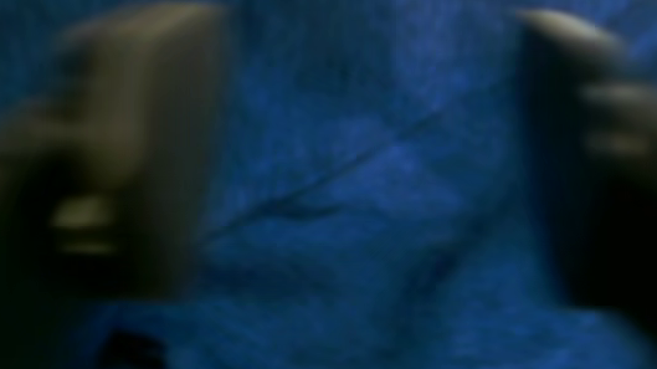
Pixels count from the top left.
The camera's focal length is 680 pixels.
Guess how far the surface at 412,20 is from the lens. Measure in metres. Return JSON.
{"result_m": 0.158}

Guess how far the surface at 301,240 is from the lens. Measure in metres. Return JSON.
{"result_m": 0.183}

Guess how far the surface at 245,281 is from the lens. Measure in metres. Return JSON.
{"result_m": 0.185}

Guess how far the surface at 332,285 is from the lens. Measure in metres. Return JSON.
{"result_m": 0.184}

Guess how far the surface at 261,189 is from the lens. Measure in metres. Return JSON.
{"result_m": 0.179}

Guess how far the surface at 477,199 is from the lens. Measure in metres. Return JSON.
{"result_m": 0.176}

